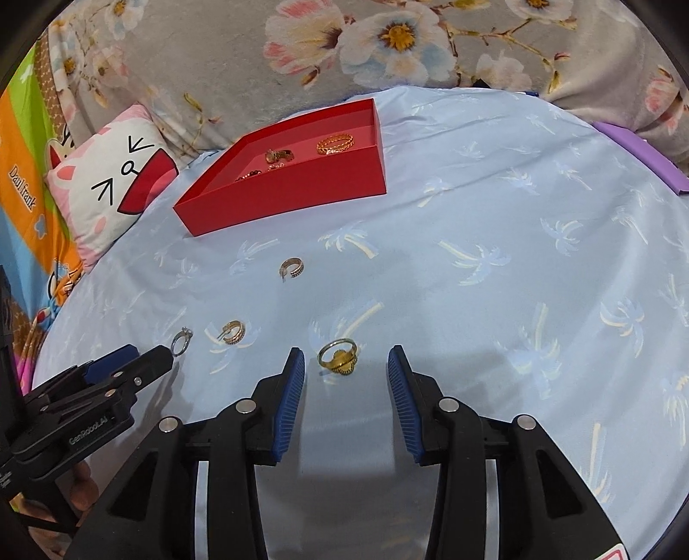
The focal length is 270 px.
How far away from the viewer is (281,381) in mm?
91

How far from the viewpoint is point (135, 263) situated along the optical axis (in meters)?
0.31

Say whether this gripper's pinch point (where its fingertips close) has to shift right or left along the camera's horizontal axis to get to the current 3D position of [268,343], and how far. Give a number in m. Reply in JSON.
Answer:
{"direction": "left", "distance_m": 0.048}

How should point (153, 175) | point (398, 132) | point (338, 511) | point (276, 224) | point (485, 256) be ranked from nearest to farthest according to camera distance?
point (338, 511) < point (485, 256) < point (276, 224) < point (398, 132) < point (153, 175)

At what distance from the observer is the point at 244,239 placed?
24.6cm

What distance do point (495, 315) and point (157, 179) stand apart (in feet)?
2.26

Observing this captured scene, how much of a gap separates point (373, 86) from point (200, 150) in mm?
470

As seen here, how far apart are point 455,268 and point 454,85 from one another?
495 mm

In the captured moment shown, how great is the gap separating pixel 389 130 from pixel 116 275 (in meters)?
0.49

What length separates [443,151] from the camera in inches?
10.52

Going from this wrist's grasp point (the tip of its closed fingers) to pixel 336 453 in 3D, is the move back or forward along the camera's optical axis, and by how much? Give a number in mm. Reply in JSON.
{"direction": "back", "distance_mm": 24}

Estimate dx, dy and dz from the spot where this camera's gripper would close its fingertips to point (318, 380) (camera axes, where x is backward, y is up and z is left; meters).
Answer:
(-0.004, -0.011, 0.015)

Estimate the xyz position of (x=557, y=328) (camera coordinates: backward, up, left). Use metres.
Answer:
(-0.110, -0.021, -0.114)

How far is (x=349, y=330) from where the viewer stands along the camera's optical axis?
0.15 metres

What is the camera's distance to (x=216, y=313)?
0.614 ft

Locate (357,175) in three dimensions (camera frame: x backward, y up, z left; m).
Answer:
(-0.221, 0.101, -0.010)

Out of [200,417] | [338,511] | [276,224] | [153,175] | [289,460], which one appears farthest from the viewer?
[153,175]

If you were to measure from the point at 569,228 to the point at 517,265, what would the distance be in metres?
0.07

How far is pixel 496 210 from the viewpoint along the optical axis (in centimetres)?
18.1

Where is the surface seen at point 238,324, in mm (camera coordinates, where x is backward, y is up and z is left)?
(-173, -24, 74)

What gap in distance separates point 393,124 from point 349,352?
1.210 feet

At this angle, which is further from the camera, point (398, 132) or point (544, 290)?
point (398, 132)

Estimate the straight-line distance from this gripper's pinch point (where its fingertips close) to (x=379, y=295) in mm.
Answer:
49

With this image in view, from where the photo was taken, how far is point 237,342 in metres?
0.16

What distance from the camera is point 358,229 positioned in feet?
0.68

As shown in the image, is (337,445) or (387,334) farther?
(387,334)

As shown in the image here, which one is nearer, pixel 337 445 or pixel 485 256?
pixel 337 445
